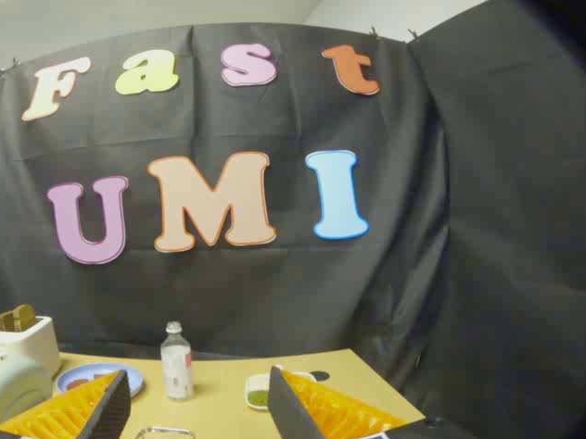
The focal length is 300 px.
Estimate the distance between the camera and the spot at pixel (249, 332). 90.4cm
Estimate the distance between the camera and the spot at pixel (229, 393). 54.3cm
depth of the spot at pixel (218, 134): 95.6cm
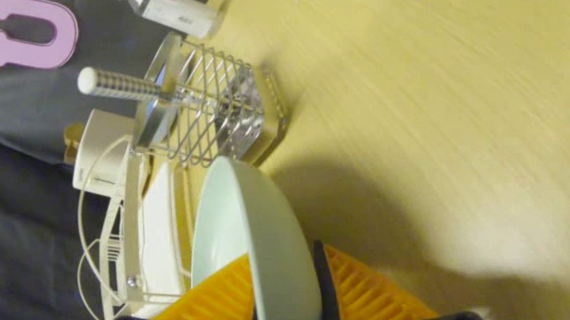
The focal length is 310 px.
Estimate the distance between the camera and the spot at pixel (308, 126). 20.7cm
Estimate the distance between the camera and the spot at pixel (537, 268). 7.8cm
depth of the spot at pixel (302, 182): 19.8cm
